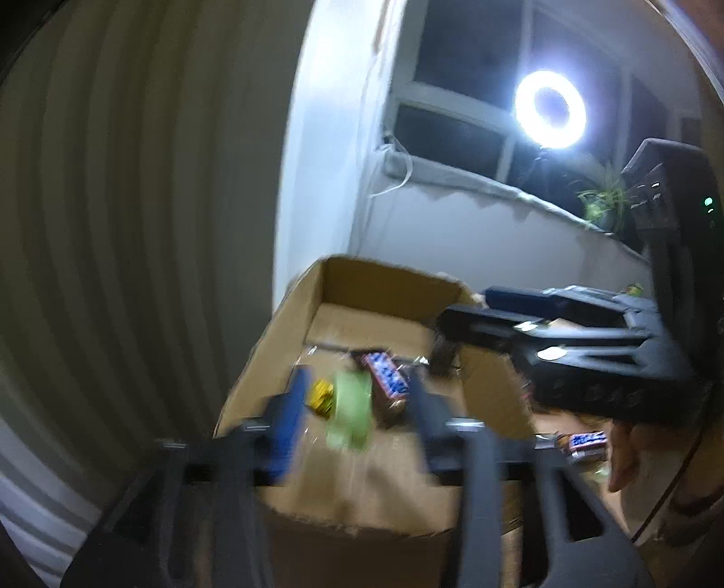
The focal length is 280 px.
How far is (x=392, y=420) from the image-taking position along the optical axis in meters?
0.20

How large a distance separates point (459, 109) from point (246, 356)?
1600 millimetres

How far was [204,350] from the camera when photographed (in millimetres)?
226

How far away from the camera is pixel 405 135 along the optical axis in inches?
52.62

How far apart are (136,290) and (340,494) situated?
0.742 feet

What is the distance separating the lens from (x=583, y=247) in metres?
0.74

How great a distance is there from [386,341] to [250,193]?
19.9cm

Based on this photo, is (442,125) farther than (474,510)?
Yes

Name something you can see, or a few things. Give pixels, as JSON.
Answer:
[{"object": "lit ring light", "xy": [549, 106]}, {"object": "blurred green snack", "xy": [350, 409]}, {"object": "dark window", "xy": [452, 81]}, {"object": "small plant", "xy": [602, 203]}]

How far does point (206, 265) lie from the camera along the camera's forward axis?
0.18m

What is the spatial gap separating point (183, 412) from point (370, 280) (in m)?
0.29

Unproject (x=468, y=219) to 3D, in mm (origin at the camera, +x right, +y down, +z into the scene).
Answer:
(336, -249, 771)

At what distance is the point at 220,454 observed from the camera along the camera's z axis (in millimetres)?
63

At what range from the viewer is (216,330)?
21.0cm

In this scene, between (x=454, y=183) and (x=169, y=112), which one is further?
(x=454, y=183)

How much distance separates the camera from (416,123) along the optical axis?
4.243 ft

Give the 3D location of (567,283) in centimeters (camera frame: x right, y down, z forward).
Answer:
(77.2, -6.9, 81.4)

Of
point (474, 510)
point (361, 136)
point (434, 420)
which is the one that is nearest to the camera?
point (474, 510)
